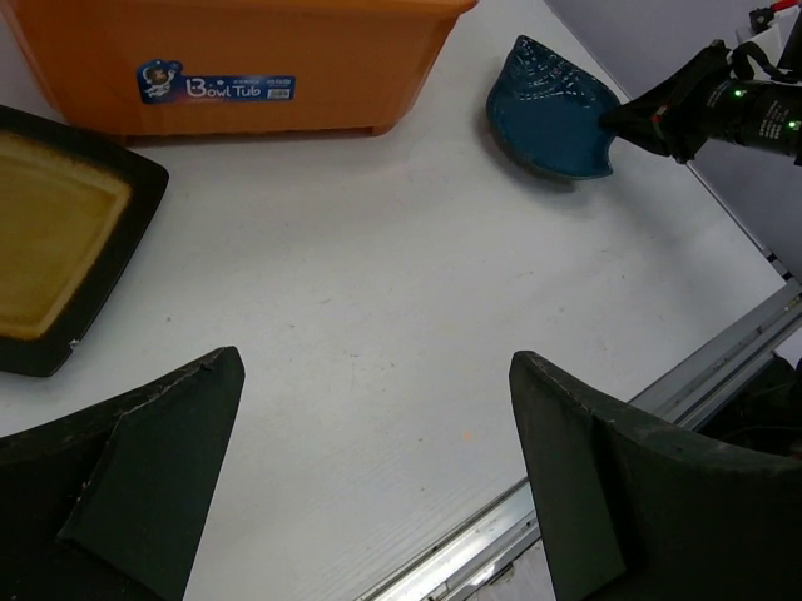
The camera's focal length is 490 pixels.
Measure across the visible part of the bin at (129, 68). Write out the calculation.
Actual span ≈ 31.2 cm
Opposite edges: (30, 68), (430, 68)
Apparent span = 430 − 30 = 400 px
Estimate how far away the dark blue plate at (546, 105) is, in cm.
55.7
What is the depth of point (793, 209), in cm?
62.5
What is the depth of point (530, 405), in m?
0.128
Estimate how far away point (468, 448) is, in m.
0.400
